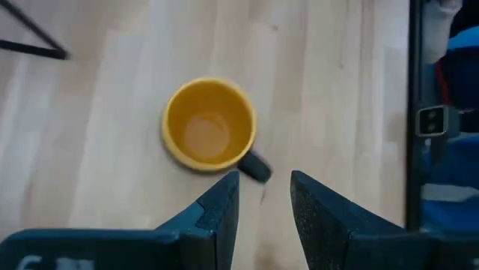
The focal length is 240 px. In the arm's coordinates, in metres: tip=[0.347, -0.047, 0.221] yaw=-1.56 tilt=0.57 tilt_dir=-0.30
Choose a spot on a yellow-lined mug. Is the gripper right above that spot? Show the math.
Yellow-lined mug: at (208, 121)
Spot straight below the gripper: (218, 182)
Offset right in the picture ≈ -0.017 m
Offset up in the picture ≈ 0.072 m
Picture right, in the arm's axes = (cos(yaw), sin(yaw)) = (cos(-1.56), sin(-1.56)) = (0.011, -1.000)
Picture up, in the arm's axes = (-sin(yaw), cos(yaw)) = (1.000, 0.011)
Move = offset right * picture right + offset up * picture up = -0.017 * (0.011, -1.000) + 0.072 * (1.000, 0.011) = (0.072, 0.018) m
New position = tip + move = (0.347, -0.047) + (0.072, 0.018) = (0.419, -0.029) m
Length of the move = sqrt(0.072^2 + 0.018^2) = 0.074 m
Lined up (within 0.02 m)? 0.074 >= 0.02, so no
